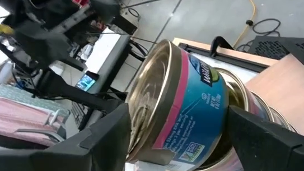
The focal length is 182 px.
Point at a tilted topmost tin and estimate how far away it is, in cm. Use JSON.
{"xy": [174, 108], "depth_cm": 9.3}
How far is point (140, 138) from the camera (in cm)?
9.9
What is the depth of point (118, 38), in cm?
108.2
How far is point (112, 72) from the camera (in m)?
0.975
